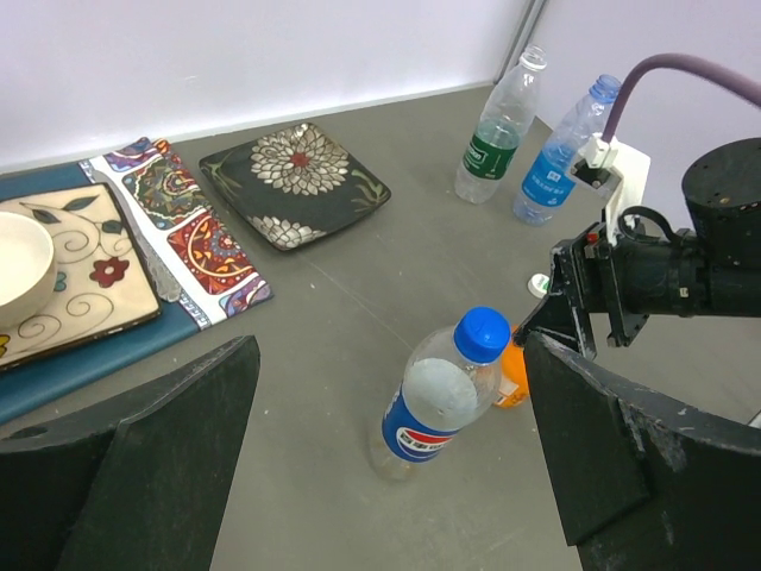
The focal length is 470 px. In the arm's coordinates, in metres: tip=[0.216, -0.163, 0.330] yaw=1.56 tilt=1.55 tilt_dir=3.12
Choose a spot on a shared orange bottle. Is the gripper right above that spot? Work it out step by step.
Shared orange bottle: at (514, 387)
Going straight down, the gripper lands at: (316, 539)
Error right in the image: about 0.180 m
Error up in the image: about 0.135 m
Image right, in the arm's axes = (cos(yaw), sin(yaw)) = (cos(1.56), sin(1.56)) = (0.011, 1.000)
Image up, in the arm's axes = (-sin(yaw), cos(yaw)) = (-1.000, 0.011)
Move = error right * image right + error up * image up = 0.180 * (0.011, 1.000) + 0.135 * (-1.000, 0.011) = (-0.133, 0.181) m
New position = tip + move = (0.216, -0.163) + (-0.133, 0.181) = (0.083, 0.018) m
Distance to move = sqrt((-0.133)^2 + 0.181^2) = 0.225 m
Lined up (within 0.02 m)? 0.225 >= 0.02, so no
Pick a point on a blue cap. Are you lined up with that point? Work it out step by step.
Blue cap: at (482, 332)
Going straight down, the gripper lands at: (316, 539)
Error right in the image: about 0.070 m
Error up in the image: about 0.068 m
Image right, in the arm's axes = (cos(yaw), sin(yaw)) = (cos(1.56), sin(1.56)) = (0.011, 1.000)
Image up, in the arm's axes = (-sin(yaw), cos(yaw)) = (-1.000, 0.011)
Move = error right * image right + error up * image up = 0.070 * (0.011, 1.000) + 0.068 * (-1.000, 0.011) = (-0.067, 0.071) m
New position = tip + move = (0.216, -0.163) + (-0.067, 0.071) = (0.149, -0.092) m
Distance to move = sqrt((-0.067)^2 + 0.071^2) = 0.098 m
Lined up (within 0.02 m)? 0.098 >= 0.02, so no
